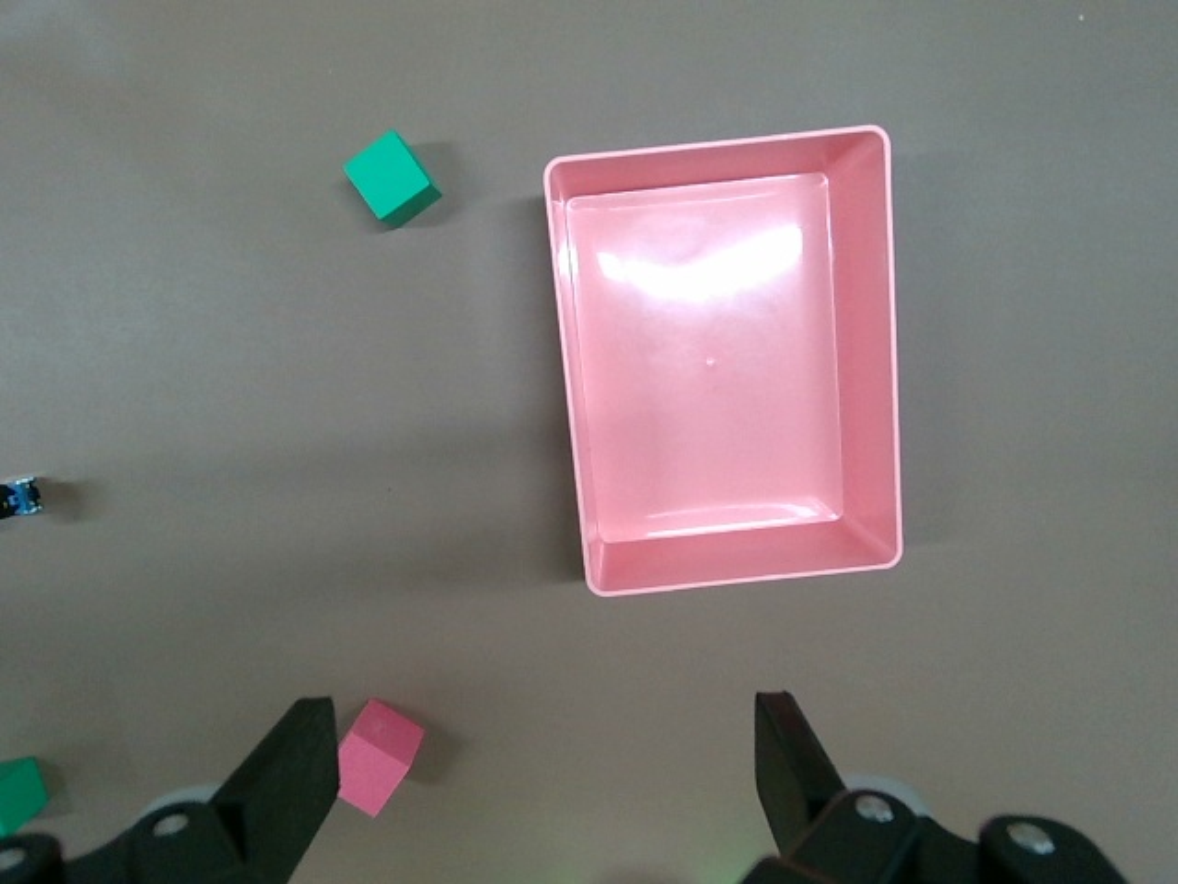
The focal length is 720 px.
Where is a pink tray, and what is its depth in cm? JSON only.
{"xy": [726, 308], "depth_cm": 59.9}
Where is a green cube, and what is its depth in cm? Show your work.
Pixel: (387, 174)
Endpoints: (364, 200), (418, 161)
Size in pixels = √((418 - 364)² + (200 - 161)²) = 67 px
Actual size ≈ 5.0 cm
Distance from the camera = focal length · actual size / size in pixels = 720 · 5.0 / 67 = 53.7 cm
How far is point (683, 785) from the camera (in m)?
0.68
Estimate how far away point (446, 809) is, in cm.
68.3
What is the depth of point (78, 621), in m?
0.65
